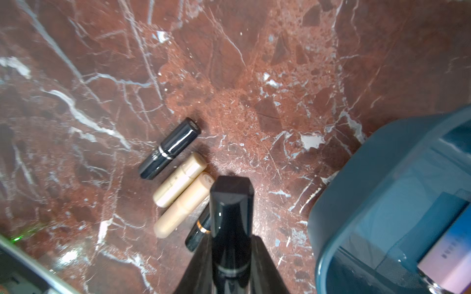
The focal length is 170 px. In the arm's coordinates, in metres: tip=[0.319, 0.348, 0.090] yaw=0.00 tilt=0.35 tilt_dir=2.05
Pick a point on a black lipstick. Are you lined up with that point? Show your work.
Black lipstick: pixel (231, 203)
Spot straight below the gripper: (231, 241)
Offset right in the picture ≈ 0.004 m
Offset up in the picture ≈ 0.033 m
Picture right, in the arm's axes = (cos(yaw), sin(yaw)) = (cos(0.00), sin(0.00)) = (1.000, 0.000)
Picture up, in the arm's axes = (-sin(yaw), cos(yaw)) = (0.000, 1.000)
Move = offset right × picture right + offset up × picture up = 0.004 × (1.000, 0.000) + 0.033 × (0.000, 1.000) = (0.004, 0.033) m
New position = tip + move = (0.319, 0.348) + (0.004, 0.033) = (0.323, 0.381) m
Length of the move = √(0.004² + 0.033²) = 0.033 m
Lined up (within 0.02 m)? 0.033 ≥ 0.02, so no
